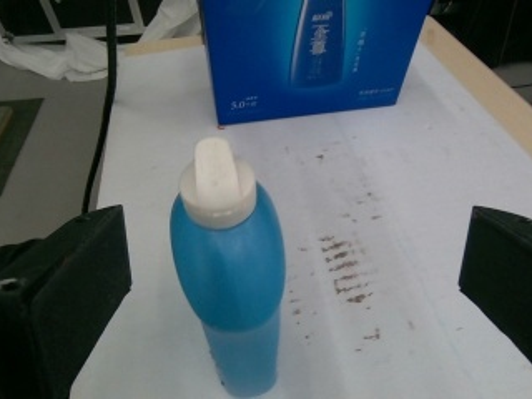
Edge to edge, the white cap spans 3.2 centimeters.
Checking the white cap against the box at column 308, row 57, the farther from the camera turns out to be the box.
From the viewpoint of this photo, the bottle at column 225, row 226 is 15.1 centimeters away.
